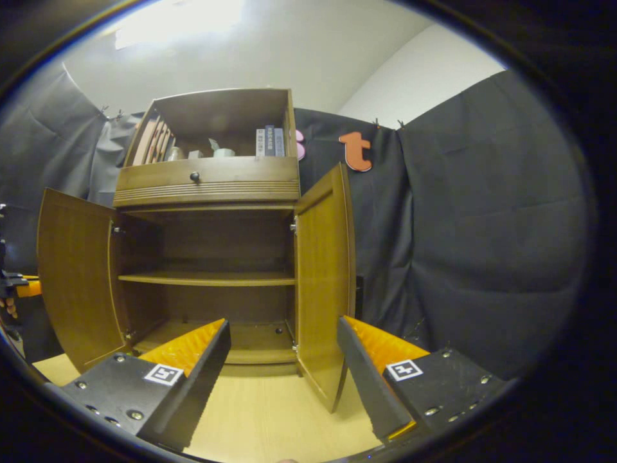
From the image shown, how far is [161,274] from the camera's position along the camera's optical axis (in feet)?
1.62

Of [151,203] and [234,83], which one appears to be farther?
[234,83]

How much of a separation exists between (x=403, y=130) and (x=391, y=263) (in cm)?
100.2

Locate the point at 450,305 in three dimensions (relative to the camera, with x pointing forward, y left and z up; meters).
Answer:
(0.741, -0.678, -0.375)

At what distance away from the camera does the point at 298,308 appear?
47.7 centimetres

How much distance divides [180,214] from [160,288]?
0.41 metres

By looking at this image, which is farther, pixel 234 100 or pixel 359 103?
pixel 359 103

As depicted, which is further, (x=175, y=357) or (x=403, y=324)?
(x=403, y=324)

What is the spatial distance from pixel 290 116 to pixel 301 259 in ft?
1.79

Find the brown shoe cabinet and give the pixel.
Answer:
(209, 186)

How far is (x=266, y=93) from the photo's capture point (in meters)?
0.63

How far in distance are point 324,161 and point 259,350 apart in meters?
1.00

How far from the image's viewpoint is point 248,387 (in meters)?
0.38

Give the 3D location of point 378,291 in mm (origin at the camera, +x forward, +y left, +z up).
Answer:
(954, -357, -335)

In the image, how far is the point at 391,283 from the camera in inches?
38.33

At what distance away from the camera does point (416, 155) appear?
1.04m

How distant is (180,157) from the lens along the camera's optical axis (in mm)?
773

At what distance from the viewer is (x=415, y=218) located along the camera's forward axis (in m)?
1.02
